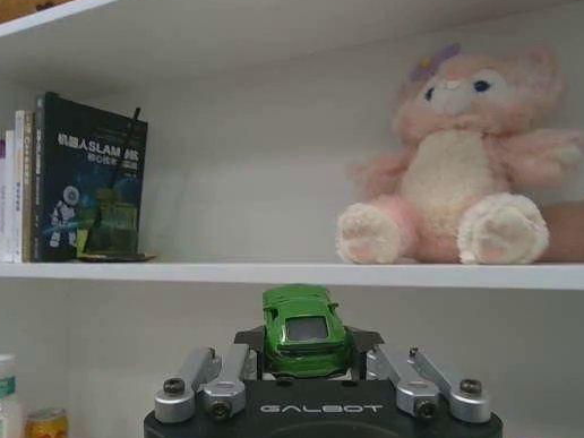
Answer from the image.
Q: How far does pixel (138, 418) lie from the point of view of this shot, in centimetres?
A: 79.1 cm
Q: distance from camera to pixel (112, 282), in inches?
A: 32.9 in
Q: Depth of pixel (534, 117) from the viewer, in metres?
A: 0.491 m
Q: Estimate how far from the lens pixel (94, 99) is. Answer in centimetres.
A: 88.3 cm
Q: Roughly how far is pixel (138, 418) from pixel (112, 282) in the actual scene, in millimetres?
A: 257 mm
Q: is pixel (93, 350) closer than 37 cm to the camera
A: No
